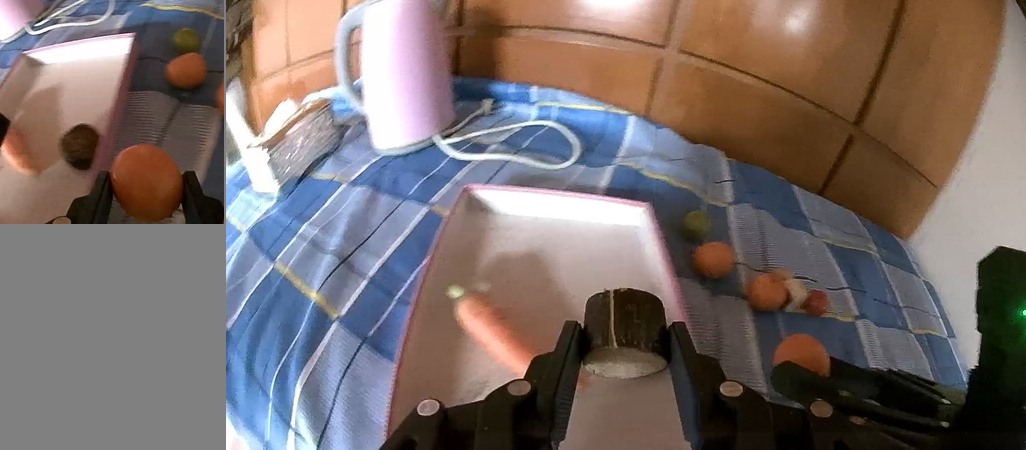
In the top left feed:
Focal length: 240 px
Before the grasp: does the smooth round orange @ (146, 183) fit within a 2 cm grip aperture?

No.

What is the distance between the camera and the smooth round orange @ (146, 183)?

The smooth round orange @ (146, 183) sits about 0.104 m away.

